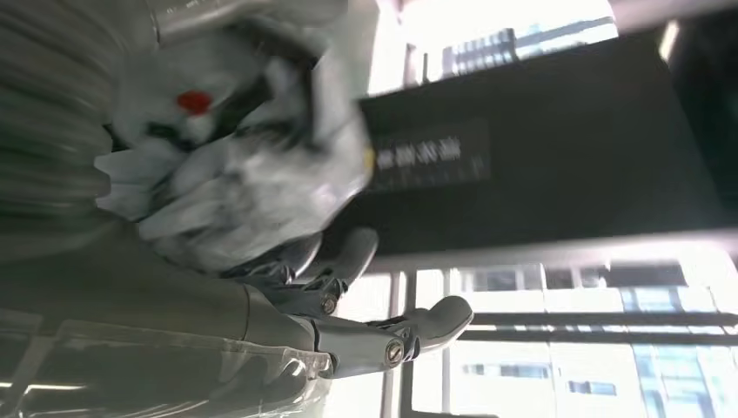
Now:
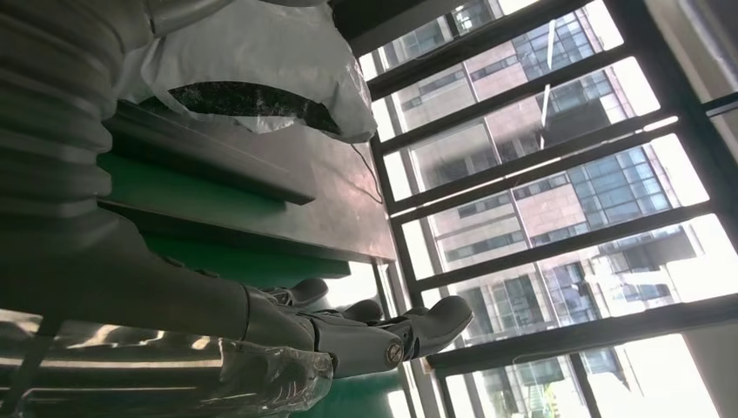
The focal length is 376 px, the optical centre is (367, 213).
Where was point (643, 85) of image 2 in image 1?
out of view
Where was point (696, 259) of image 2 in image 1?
out of view
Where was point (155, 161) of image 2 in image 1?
out of view
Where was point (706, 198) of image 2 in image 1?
out of view
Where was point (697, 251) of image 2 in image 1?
out of view
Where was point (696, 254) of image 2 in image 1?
out of view
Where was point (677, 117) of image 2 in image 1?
out of view
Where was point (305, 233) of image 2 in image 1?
out of view
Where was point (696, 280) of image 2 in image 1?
out of view
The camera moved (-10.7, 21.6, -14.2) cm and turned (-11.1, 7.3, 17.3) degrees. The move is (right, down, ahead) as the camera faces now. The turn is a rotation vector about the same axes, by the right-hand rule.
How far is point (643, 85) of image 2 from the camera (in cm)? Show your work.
In image 1: out of view, so can't triangulate
Depth: about 265.5 cm
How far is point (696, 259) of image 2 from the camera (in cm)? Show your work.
In image 1: out of view, so can't triangulate
Depth: about 237.4 cm
